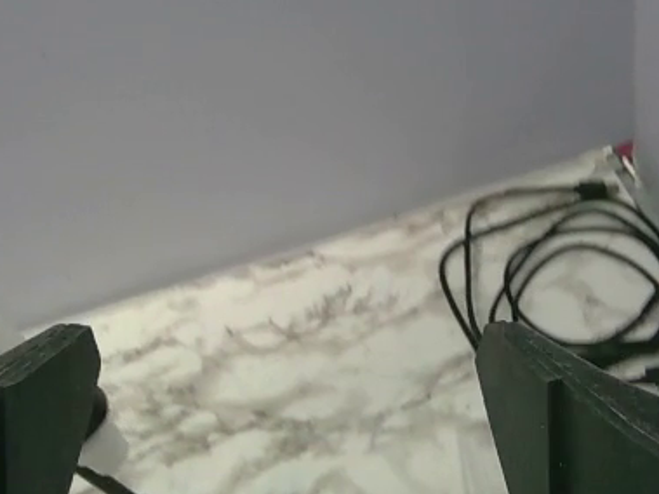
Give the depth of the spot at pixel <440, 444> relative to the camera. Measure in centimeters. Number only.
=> 60.8
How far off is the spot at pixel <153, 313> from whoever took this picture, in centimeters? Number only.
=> 81.9
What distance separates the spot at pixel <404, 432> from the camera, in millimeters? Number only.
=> 625
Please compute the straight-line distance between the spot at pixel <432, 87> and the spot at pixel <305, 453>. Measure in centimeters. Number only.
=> 38.0
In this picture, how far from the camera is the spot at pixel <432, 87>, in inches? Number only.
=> 27.3
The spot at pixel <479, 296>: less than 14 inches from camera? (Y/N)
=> N
